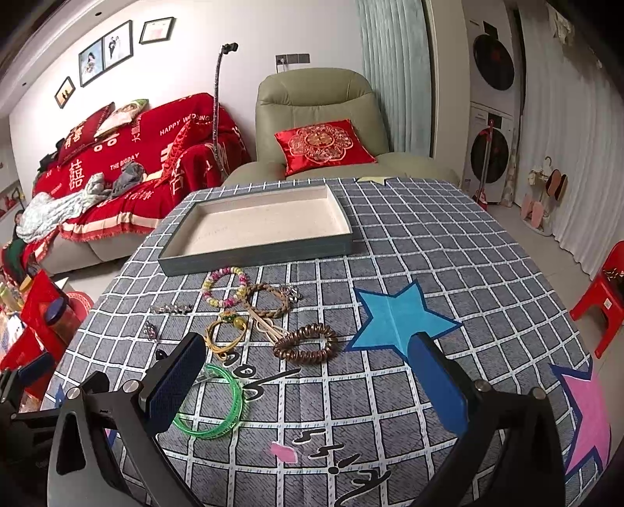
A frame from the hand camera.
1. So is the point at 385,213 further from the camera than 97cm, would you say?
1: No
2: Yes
1
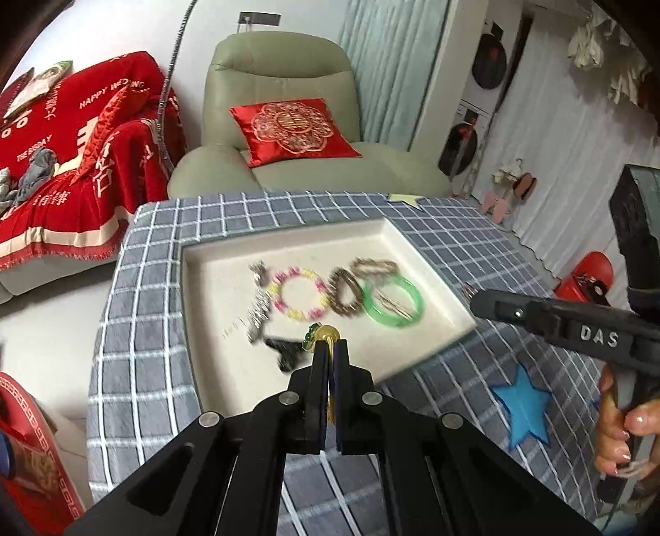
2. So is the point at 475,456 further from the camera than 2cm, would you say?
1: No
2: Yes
2
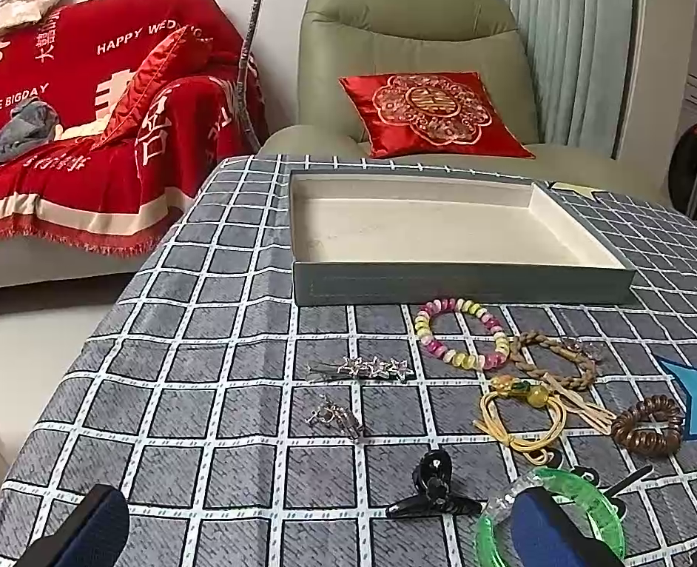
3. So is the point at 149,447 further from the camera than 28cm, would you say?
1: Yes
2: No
2
